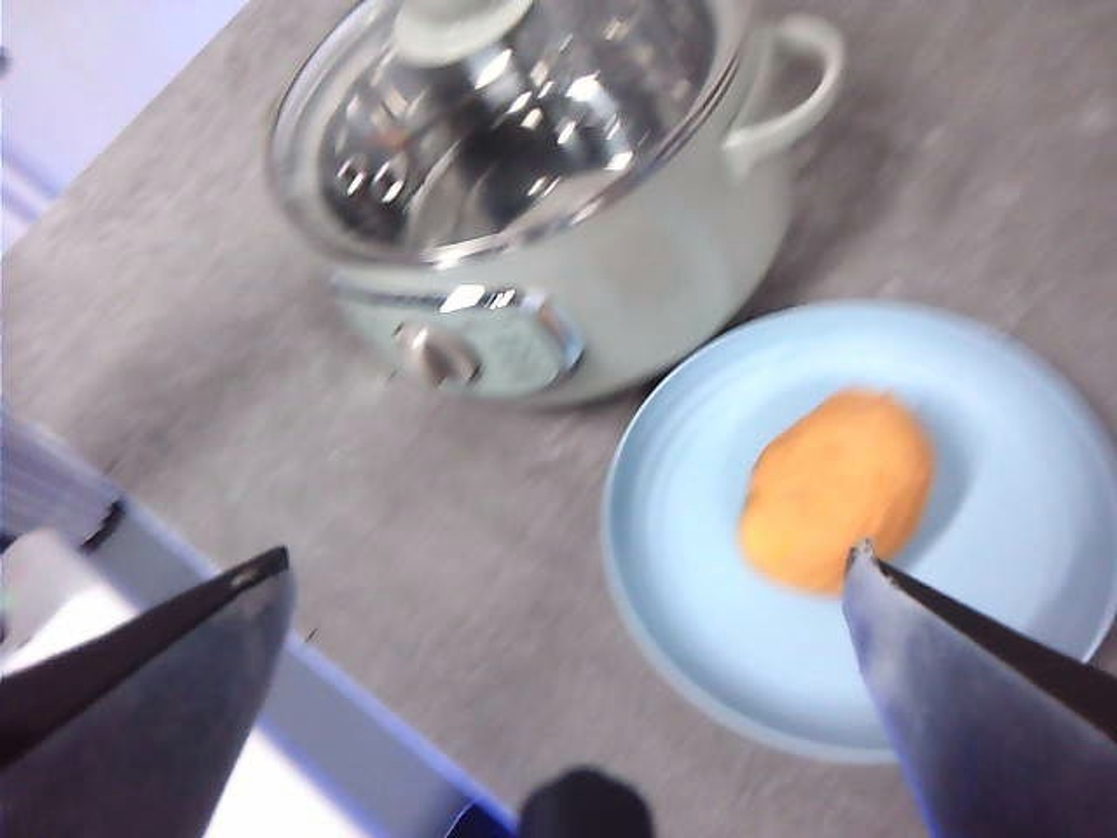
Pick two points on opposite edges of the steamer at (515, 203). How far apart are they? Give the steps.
True size: about 24.4 cm
Edges: (276, 203), (789, 203)
Size in pixels = 789 - 276 = 513 px
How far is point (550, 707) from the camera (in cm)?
34.7
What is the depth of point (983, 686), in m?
0.097
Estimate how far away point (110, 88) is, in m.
1.266
